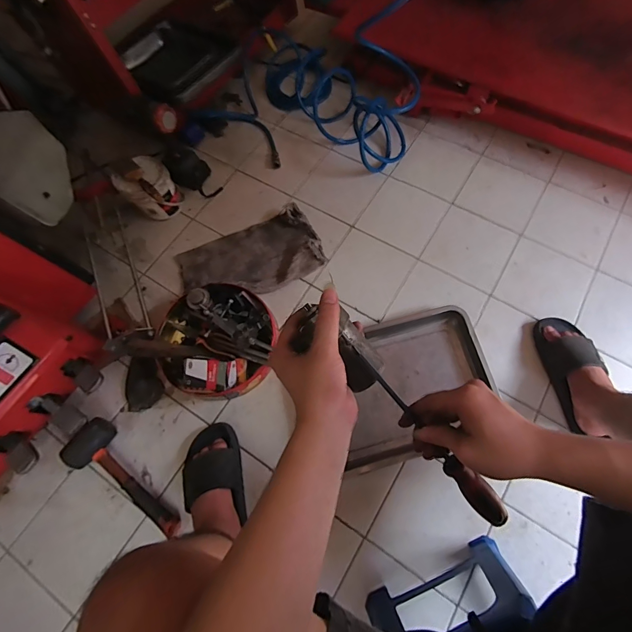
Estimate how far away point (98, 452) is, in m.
0.73
